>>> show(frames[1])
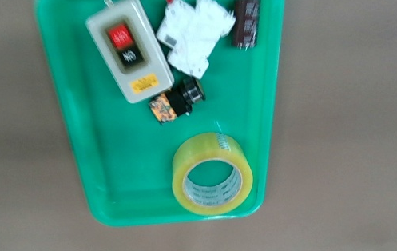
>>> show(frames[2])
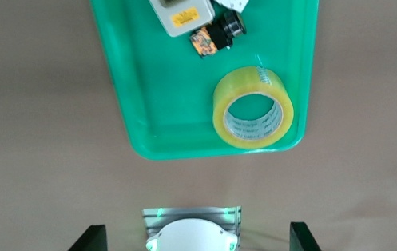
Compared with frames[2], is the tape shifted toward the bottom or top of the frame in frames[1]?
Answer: bottom
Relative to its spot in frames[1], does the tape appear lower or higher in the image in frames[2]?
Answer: higher
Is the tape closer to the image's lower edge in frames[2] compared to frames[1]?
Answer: no
